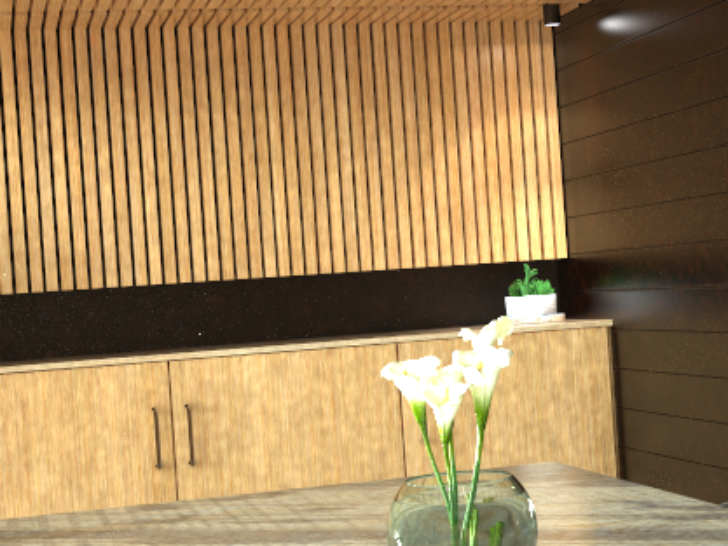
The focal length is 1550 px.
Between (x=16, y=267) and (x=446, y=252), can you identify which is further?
(x=446, y=252)

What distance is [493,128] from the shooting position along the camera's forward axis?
9.12m

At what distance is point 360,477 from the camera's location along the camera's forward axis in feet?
27.1

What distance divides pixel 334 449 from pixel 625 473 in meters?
1.66

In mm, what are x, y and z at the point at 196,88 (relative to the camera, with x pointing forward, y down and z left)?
(8725, -1035, 933)

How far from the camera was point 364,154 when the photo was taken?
893 centimetres

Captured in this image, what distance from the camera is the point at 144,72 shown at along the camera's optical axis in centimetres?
866

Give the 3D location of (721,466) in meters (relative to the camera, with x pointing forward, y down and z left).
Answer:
(7.39, 0.94, -1.73)

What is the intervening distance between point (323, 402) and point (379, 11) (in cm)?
218

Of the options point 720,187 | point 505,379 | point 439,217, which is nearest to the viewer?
point 720,187

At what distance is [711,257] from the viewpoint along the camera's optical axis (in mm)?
7364

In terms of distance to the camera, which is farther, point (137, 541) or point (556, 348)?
point (556, 348)

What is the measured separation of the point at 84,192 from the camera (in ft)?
28.8

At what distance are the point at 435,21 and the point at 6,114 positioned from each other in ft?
8.13

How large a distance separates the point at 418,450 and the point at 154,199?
202 centimetres

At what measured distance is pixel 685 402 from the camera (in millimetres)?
7750

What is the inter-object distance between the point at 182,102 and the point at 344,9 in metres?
1.06

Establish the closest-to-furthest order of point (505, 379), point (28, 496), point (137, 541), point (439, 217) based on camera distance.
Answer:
point (137, 541) → point (28, 496) → point (505, 379) → point (439, 217)

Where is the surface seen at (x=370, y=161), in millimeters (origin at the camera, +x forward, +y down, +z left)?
(8946, -645, -43)

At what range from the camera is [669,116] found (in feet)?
25.3

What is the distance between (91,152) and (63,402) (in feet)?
4.82

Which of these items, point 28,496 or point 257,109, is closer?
point 28,496

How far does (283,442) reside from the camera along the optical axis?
8.17 m
